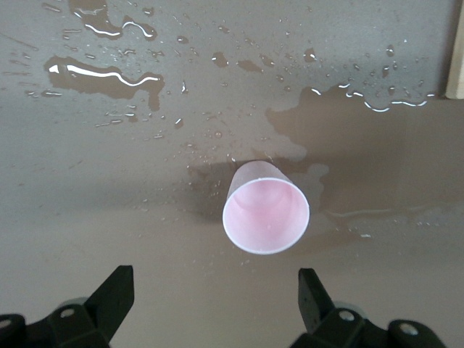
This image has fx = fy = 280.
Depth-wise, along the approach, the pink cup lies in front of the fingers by 16.0 centimetres.
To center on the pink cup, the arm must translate right.
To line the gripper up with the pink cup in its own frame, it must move 1.1 centimetres up.
